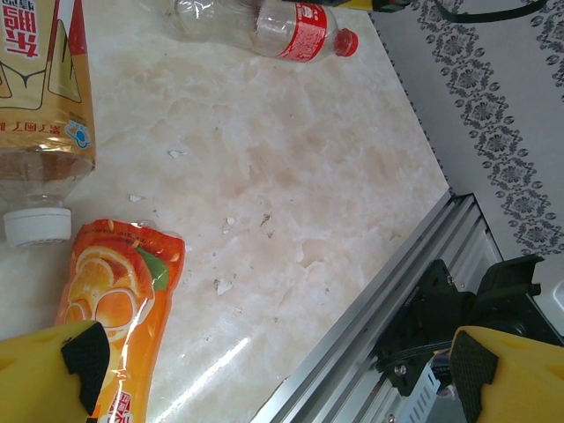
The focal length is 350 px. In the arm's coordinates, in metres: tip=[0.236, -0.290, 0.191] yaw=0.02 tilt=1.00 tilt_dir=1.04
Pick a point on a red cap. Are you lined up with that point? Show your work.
Red cap: pixel (345, 48)
Going straight down, the gripper lands at: (136, 339)
Offset right in the image: about 0.208 m
Offset up in the image: about 0.336 m
Image right, in the arm's axes = (cos(yaw), sin(yaw)) = (cos(0.02), sin(0.02)) = (1.000, 0.020)
Image up, in the arm's axes = (-sin(yaw), cos(yaw)) = (-0.020, 1.000)
Move = offset right * image right + offset up * image up = 0.208 * (1.000, 0.020) + 0.336 * (-0.020, 1.000) = (0.201, 0.340) m
New position = tip + move = (0.236, -0.290) + (0.201, 0.340) = (0.437, 0.050) m
Length of the move = sqrt(0.201^2 + 0.340^2) = 0.395 m
Lined up (within 0.02 m)? 0.395 >= 0.02, so no
